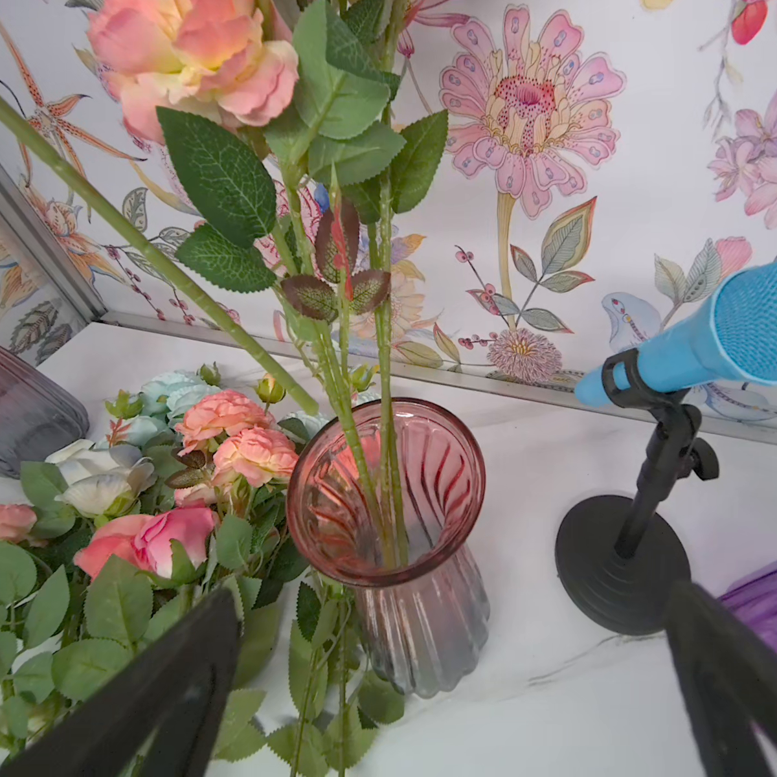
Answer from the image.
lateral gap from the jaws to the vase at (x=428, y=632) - left: 0.015 m
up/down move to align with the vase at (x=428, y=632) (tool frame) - down: 0.160 m
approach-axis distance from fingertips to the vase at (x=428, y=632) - 0.106 m
